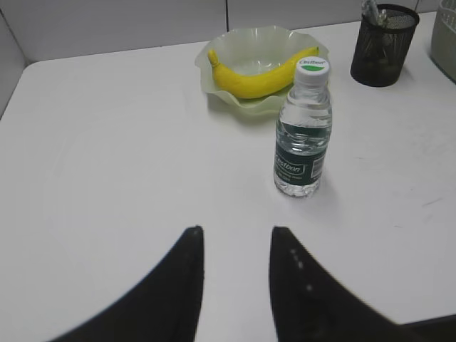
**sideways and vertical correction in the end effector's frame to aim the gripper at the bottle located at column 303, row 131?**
Move 7.2 cm to the right and 2.7 cm down.

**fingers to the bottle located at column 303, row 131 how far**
Close to 25.6 cm.

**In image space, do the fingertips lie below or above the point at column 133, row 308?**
In the photo, the fingertips are above the point at column 133, row 308.

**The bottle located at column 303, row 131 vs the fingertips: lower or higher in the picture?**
In the picture, the bottle located at column 303, row 131 appears higher than the fingertips.

